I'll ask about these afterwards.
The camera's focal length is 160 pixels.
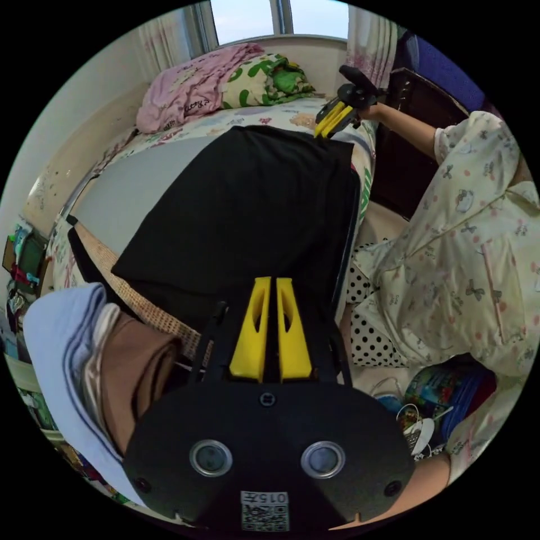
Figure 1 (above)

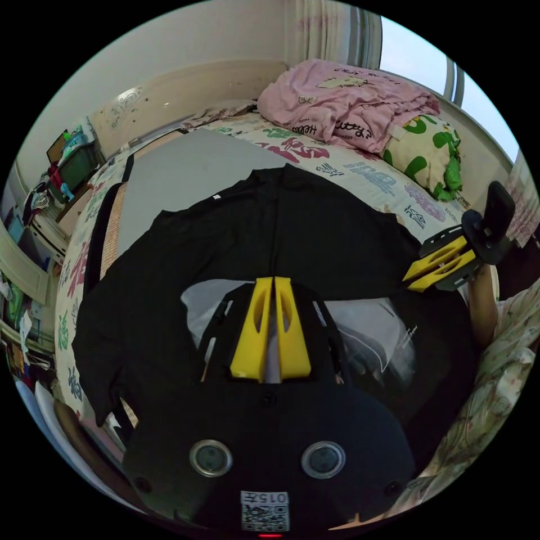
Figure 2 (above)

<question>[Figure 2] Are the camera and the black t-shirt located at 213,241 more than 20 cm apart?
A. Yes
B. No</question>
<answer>A. Yes</answer>
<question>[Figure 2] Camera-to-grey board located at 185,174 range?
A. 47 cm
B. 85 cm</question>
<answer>A. 47 cm</answer>
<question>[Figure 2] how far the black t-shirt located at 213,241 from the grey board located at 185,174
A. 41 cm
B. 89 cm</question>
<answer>A. 41 cm</answer>
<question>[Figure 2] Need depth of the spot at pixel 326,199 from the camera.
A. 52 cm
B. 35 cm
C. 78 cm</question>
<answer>B. 35 cm</answer>
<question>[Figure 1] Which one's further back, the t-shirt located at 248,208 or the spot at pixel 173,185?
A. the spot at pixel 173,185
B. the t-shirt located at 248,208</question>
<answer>A. the spot at pixel 173,185</answer>
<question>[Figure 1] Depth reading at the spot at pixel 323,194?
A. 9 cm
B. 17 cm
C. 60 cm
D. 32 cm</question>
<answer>D. 32 cm</answer>
